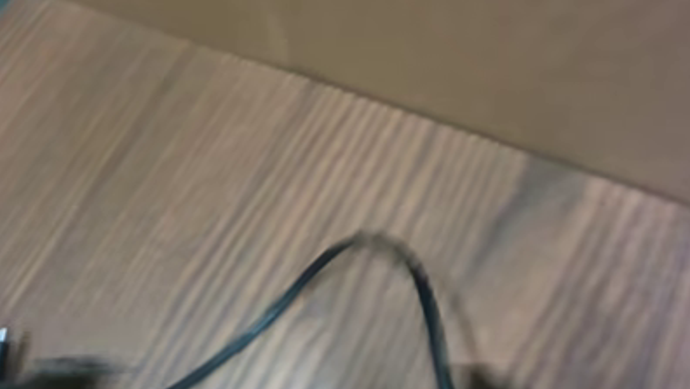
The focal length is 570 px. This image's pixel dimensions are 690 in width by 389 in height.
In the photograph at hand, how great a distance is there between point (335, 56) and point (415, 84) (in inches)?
1.72

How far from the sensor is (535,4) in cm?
20.5

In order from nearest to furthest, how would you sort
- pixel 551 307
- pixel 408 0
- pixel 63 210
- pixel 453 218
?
pixel 408 0 → pixel 551 307 → pixel 453 218 → pixel 63 210

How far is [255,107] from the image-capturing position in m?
0.320

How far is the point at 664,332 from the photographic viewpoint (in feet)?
0.818

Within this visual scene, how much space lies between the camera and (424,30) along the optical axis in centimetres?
24.3

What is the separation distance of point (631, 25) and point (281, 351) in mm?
189

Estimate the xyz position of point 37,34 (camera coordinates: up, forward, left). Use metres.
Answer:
(0.113, 0.369, 0.216)

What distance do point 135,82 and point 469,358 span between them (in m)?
0.246

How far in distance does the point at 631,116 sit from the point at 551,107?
0.099ft

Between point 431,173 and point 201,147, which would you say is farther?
point 201,147

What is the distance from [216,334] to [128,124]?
14.2 cm

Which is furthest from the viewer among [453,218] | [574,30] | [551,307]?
[453,218]

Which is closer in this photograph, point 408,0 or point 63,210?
point 408,0

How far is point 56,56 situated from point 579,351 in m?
0.347

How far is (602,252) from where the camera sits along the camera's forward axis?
0.266 meters

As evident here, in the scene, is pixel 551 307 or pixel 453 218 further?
pixel 453 218

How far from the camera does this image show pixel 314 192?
29.3 cm

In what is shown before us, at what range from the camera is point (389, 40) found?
0.261 metres

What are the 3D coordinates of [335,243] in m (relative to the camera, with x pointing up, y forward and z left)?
(-0.024, 0.280, 0.006)

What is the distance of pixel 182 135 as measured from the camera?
318 millimetres

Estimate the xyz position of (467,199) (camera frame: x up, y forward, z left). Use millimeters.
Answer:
(-2, 283, -58)

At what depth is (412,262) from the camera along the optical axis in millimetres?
272
